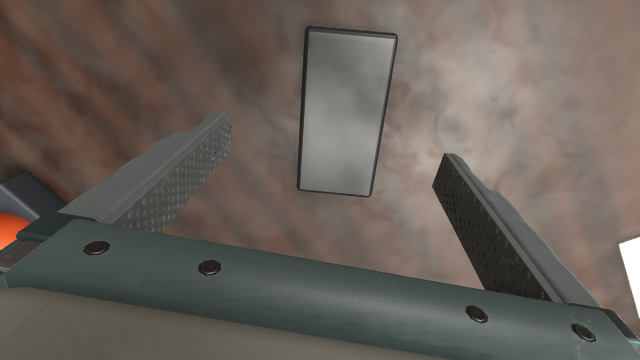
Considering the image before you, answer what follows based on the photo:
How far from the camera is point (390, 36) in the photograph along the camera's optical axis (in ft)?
0.75

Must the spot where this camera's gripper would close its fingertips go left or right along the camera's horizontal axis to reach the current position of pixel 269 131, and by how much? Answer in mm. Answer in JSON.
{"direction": "left", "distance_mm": 50}

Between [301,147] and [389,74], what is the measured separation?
8.6 centimetres

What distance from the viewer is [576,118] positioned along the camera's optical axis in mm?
252

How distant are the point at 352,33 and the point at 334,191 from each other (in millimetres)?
123

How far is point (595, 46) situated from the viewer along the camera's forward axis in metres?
0.23

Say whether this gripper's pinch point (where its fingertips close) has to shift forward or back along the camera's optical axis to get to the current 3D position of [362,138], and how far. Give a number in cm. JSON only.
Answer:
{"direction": "forward", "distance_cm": 5.4}

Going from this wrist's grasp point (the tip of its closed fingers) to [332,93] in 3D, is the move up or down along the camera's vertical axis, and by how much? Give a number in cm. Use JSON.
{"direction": "up", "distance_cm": 4.6}

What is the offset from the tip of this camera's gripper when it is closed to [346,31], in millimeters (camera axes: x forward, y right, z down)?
(21, 8, -83)

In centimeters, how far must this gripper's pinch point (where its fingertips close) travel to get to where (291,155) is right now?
8.0

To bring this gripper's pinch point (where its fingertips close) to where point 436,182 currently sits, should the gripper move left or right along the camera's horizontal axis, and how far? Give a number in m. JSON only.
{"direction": "right", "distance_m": 0.062}

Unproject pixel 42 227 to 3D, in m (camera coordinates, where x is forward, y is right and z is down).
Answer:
(0.086, -0.071, 0.012)

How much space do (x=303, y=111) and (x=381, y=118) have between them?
0.06 meters

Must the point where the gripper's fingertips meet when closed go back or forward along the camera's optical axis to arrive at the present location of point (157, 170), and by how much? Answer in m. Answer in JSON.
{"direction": "back", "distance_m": 0.083}

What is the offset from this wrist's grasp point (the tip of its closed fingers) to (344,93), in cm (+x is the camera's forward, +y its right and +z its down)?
(3.9, 0.8, -4.5)

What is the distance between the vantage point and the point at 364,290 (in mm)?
74

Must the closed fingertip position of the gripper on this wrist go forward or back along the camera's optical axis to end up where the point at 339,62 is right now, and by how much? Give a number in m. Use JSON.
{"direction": "forward", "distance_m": 0.029}

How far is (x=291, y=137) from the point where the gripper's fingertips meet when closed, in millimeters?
75

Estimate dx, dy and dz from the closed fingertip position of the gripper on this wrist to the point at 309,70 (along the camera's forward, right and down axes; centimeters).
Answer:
(3.3, -1.7, -6.0)

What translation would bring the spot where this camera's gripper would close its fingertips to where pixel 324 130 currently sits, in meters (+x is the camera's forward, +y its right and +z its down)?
(0.053, -0.006, -0.020)
